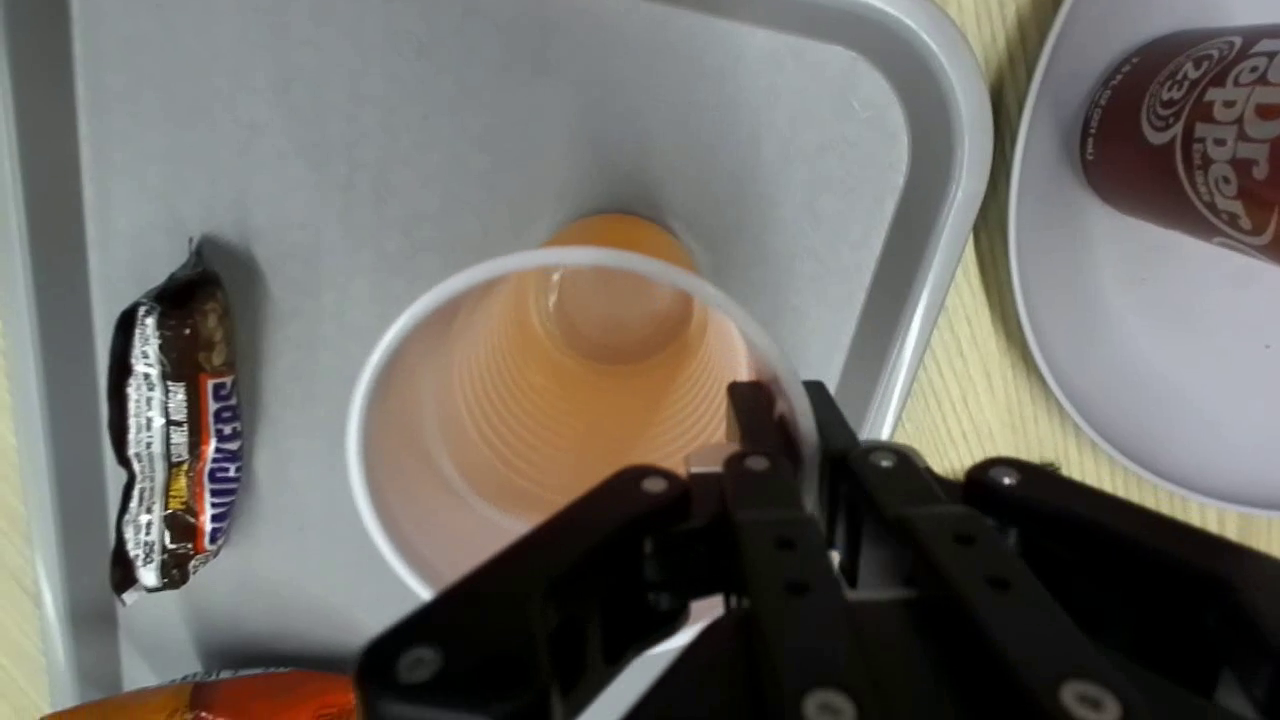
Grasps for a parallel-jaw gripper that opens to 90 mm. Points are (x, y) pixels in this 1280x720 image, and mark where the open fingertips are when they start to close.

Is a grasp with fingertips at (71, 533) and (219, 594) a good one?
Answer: No

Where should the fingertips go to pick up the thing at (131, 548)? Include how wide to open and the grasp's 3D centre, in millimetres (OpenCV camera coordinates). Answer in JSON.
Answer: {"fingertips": [[102, 409], [291, 445]], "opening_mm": 68, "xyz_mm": [-165, 28, 268]}

